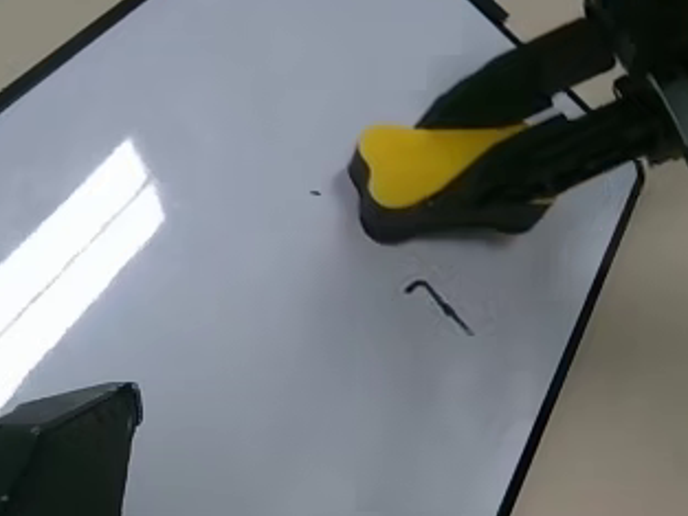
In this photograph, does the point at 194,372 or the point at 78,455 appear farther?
the point at 194,372

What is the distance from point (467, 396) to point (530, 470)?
0.034m

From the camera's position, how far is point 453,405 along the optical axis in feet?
0.960

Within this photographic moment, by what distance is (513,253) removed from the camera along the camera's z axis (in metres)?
0.338

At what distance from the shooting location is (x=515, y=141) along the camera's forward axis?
0.928ft

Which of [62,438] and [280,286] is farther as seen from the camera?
[280,286]

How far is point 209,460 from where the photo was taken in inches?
9.47

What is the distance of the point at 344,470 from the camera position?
0.261 metres

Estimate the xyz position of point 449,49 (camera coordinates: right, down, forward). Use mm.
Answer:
(44, -88, 376)

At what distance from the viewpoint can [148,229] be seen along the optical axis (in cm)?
26.3

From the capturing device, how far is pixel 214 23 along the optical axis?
312 millimetres

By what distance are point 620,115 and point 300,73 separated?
117 mm

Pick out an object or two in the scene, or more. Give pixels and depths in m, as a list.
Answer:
- eraser (449, 176): 0.293 m
- drawings (438, 301): 0.309 m

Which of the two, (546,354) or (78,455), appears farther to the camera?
(546,354)

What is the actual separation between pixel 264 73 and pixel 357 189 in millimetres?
52

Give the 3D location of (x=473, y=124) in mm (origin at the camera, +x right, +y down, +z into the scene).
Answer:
(44, -45, 299)

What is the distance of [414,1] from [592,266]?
13.5cm

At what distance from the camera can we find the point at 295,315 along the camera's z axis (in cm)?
27.6
